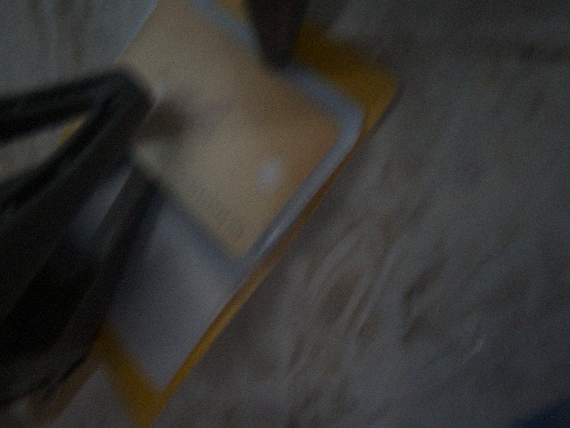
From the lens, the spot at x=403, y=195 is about 4 inches away.
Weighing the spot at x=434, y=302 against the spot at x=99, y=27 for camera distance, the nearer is the spot at x=434, y=302.
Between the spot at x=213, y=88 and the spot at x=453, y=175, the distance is 3 inches.
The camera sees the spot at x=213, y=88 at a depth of 4 inches.
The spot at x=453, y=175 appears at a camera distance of 3 inches.
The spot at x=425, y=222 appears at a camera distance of 4 inches.
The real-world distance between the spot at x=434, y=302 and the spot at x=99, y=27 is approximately 8 inches.
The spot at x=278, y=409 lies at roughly 6 inches from the camera.
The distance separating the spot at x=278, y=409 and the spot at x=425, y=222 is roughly 4 inches.
